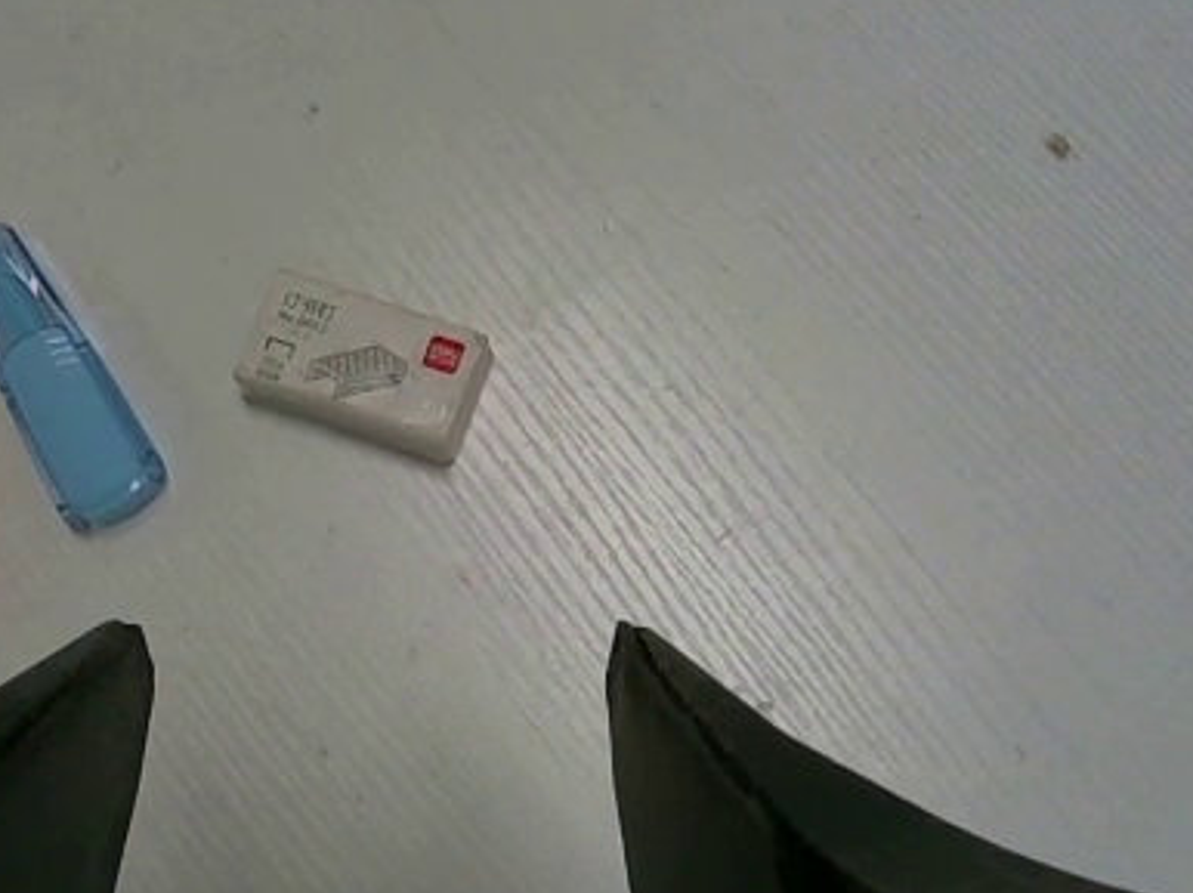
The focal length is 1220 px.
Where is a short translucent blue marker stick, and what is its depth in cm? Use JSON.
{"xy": [100, 465], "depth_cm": 28.9}
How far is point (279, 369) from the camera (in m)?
0.287
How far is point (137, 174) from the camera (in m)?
0.318
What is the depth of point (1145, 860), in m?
0.264
